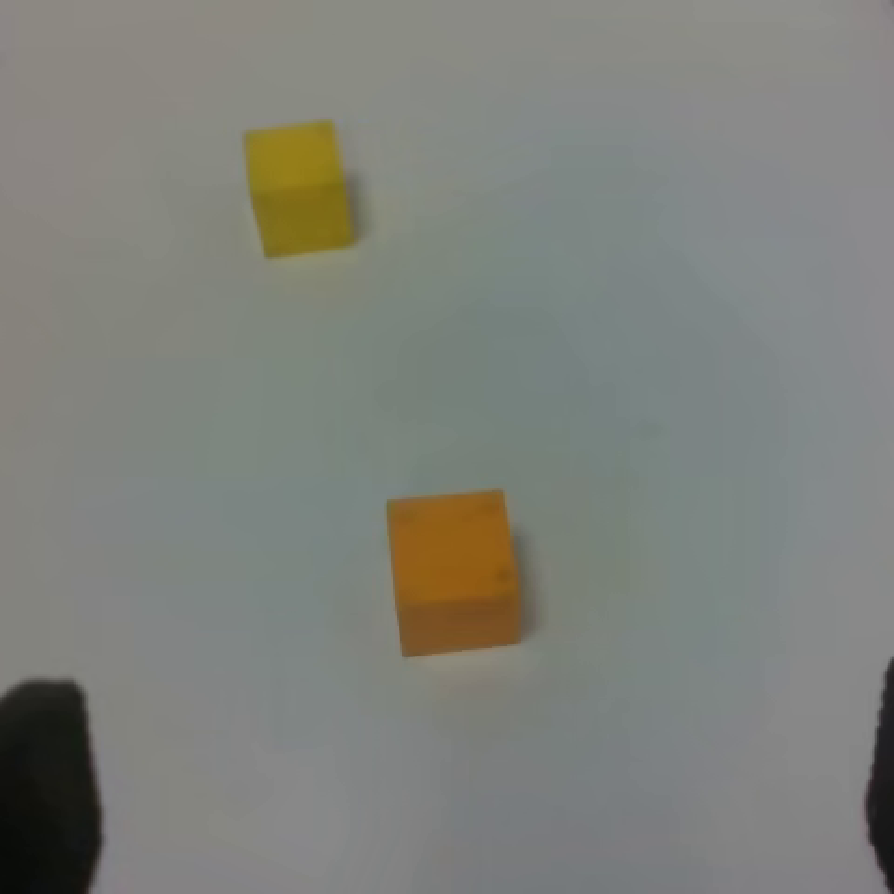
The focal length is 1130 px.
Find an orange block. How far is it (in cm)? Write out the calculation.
Position in the image: (451, 572)
Opposite edges: (448, 496), (463, 651)
Apparent size = sqrt((463 - 448)^2 + (651 - 496)^2) = 156 px
True size ≈ 5.2 cm
Distance = focal length * true size / apparent size = 1130 * 5.2 / 156 = 37.7 cm
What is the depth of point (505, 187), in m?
0.526
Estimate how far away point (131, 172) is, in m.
0.533
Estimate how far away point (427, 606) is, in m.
0.355
